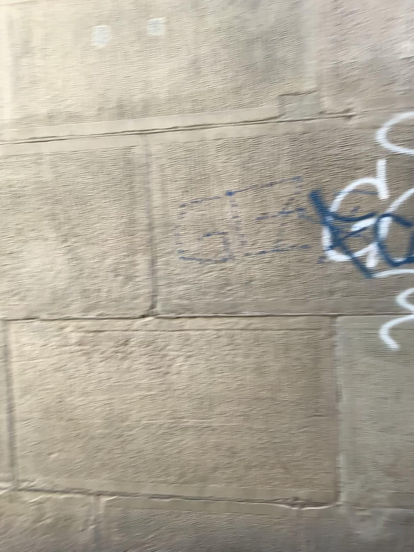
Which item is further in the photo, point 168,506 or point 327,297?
point 168,506

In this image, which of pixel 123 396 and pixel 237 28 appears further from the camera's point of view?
pixel 123 396

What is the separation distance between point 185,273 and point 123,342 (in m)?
0.47

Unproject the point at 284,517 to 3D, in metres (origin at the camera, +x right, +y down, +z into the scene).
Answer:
(0.37, 1.17, 2.21)

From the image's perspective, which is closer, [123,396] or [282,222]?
[282,222]

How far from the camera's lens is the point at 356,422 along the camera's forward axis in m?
2.13

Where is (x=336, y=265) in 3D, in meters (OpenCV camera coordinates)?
(0.59, -0.04, 2.11)

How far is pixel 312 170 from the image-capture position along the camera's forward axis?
6.90ft

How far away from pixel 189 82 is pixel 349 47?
2.40ft

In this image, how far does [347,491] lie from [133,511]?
1061 mm

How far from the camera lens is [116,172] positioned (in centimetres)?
225

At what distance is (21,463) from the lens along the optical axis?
244 centimetres

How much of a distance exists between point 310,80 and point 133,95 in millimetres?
833

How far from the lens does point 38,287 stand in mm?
2355

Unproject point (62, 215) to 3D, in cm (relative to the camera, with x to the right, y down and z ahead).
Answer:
(-73, -29, 231)

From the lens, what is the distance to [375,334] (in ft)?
6.86

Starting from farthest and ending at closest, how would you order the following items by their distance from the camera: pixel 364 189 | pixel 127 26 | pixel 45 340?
pixel 45 340 > pixel 127 26 > pixel 364 189

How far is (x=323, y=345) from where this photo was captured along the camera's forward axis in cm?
213

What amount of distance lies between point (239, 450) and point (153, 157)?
1.48 meters

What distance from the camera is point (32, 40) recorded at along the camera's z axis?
2.29 metres

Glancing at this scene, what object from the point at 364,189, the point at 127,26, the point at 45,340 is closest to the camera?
the point at 364,189

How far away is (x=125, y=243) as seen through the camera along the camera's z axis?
89.4 inches

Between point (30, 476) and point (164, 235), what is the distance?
57.7 inches
